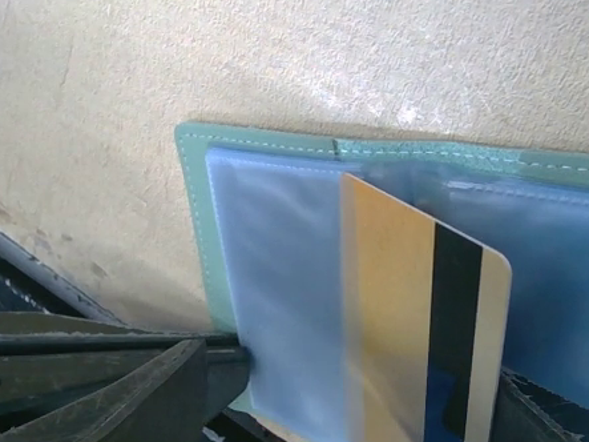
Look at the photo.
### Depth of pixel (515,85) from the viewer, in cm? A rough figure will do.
12cm

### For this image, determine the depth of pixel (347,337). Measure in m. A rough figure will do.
0.16m

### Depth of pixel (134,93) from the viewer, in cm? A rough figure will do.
19cm

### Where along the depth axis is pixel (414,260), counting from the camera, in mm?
125mm

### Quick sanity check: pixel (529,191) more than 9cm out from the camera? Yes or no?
yes

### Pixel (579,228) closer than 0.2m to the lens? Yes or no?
yes

